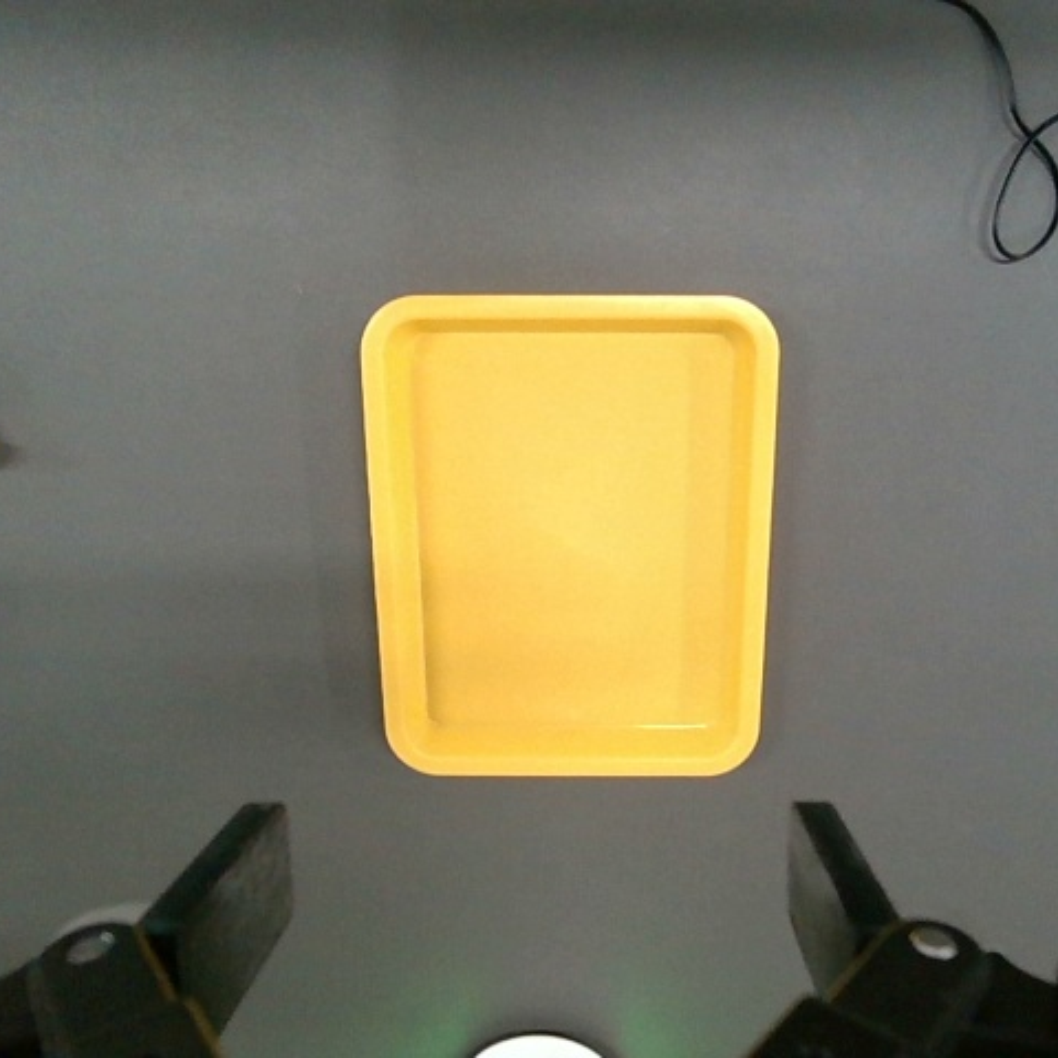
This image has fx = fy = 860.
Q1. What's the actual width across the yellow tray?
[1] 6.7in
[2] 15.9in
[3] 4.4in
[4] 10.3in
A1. 4

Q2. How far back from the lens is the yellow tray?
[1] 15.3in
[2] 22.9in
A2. 2

